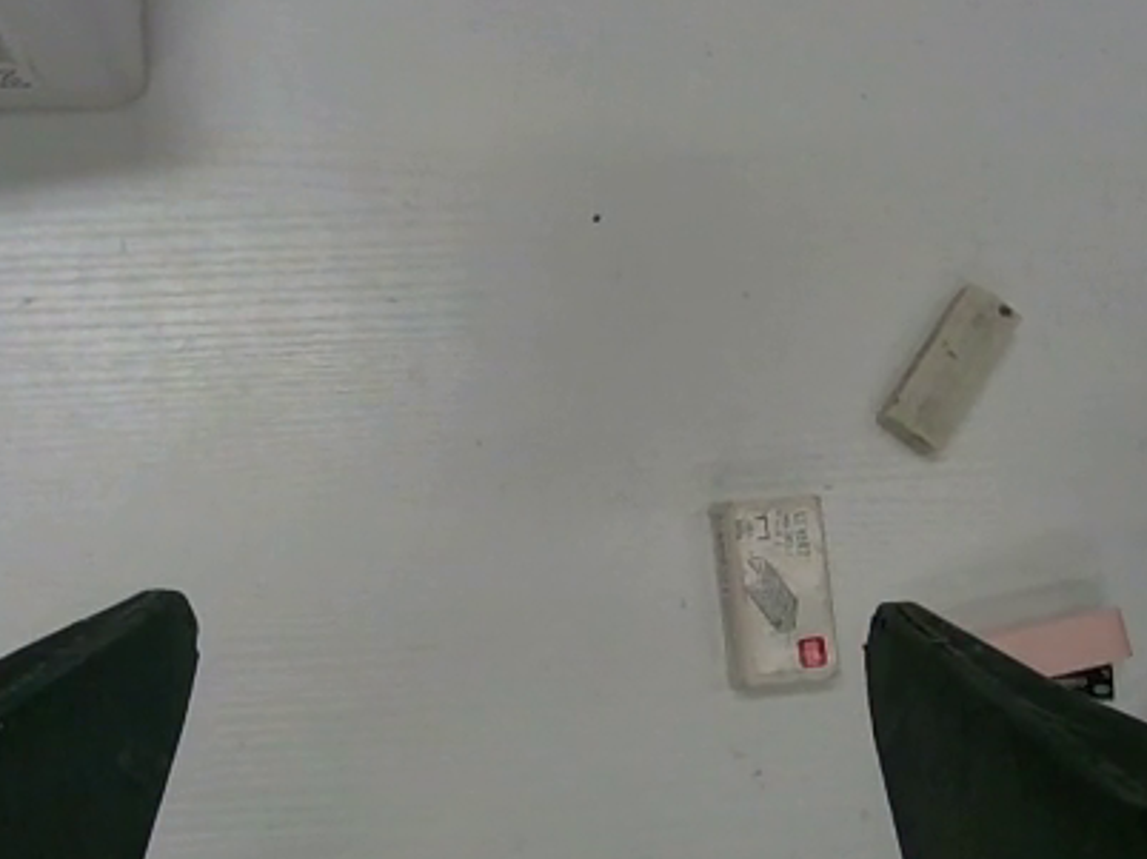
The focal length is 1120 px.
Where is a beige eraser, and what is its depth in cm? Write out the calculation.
Pixel: (948, 369)
Opposite edges: (917, 349), (982, 389)
Size in pixels = √((982 − 917)² + (389 − 349)²) = 76 px
Actual size ≈ 2.4 cm
Distance from the camera = focal length × actual size ÷ size in pixels = 1120 × 2.4 ÷ 76 = 35.4 cm
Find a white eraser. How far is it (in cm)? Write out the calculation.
Pixel: (780, 595)
Opposite edges: (765, 501), (786, 685)
Size in pixels = √((786 − 765)² + (685 − 501)²) = 185 px
Actual size ≈ 5.3 cm
Distance from the camera = focal length × actual size ÷ size in pixels = 1120 × 5.3 ÷ 185 = 32.1 cm
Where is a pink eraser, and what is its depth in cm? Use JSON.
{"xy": [1054, 637], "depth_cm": 32.6}
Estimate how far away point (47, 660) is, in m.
0.116
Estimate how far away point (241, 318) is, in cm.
32.2
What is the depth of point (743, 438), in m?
0.342
